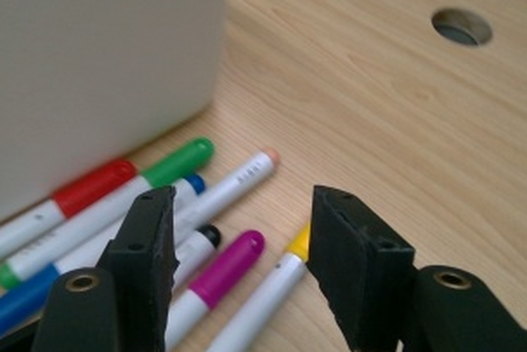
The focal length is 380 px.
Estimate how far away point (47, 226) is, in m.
0.196
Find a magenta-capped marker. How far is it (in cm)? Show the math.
Pixel: (234, 260)
Endpoints: (201, 297), (262, 236)
Apparent span = √((262 − 201)² + (297 − 236)²) = 86 px
Actual span ≈ 4.5 cm
Depth = focal length × actual span / apparent span = 380 × 4.5 / 86 = 19.9 cm
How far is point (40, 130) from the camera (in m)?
0.165
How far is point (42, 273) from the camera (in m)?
0.182
